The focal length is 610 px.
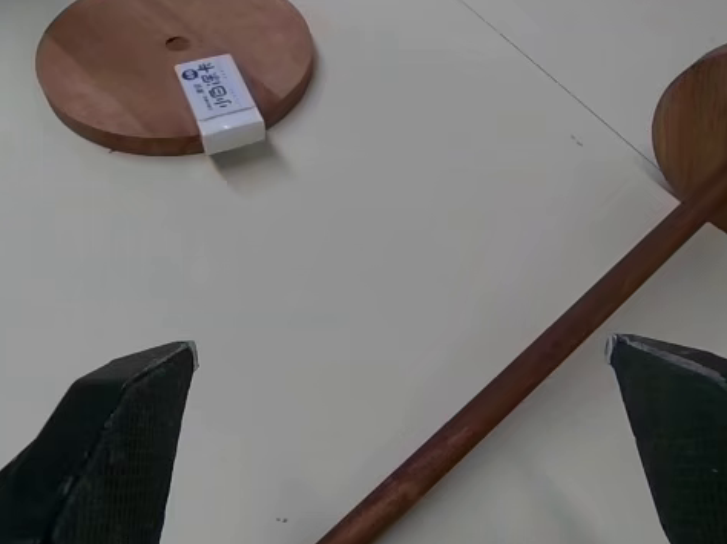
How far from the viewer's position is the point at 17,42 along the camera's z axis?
0.321m

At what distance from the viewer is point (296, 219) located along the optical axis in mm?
270

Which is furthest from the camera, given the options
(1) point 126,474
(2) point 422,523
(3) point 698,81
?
(3) point 698,81

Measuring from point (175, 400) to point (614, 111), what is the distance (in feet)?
1.012

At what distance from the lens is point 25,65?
31.2 centimetres

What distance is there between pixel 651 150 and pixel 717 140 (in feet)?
0.178

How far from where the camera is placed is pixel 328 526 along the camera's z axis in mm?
190

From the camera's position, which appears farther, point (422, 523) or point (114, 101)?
point (114, 101)

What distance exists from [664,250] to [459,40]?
18.0cm

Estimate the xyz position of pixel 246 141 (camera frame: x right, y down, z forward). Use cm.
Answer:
(-5.4, -5.9, 27.7)

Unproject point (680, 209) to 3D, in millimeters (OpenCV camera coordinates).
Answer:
(130, -26, 253)

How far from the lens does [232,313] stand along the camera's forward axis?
240 millimetres

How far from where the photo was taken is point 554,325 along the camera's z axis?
0.732ft

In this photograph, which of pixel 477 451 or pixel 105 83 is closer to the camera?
pixel 477 451

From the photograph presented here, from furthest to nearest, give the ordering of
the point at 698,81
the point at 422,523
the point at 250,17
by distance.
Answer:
the point at 250,17
the point at 698,81
the point at 422,523

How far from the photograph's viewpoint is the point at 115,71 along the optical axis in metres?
0.303

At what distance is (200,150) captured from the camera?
11.30 inches

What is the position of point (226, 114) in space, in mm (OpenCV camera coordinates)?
(-62, -71, 273)

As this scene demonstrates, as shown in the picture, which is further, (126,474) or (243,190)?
(243,190)

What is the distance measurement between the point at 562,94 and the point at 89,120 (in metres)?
0.244

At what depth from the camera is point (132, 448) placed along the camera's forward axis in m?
0.073

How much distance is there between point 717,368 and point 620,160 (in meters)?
0.255

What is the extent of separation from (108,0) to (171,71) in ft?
0.238
